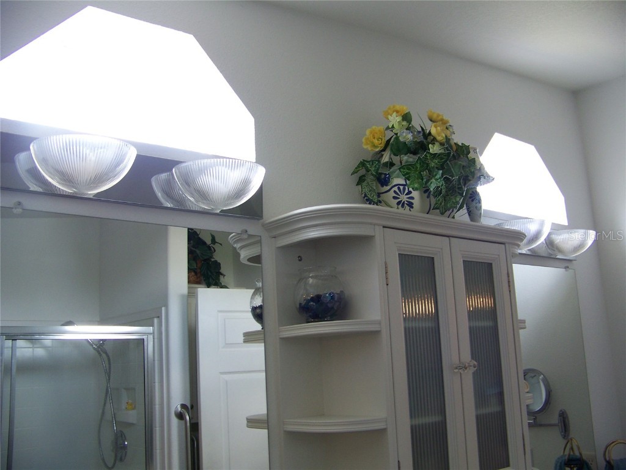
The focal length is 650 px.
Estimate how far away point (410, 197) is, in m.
1.740
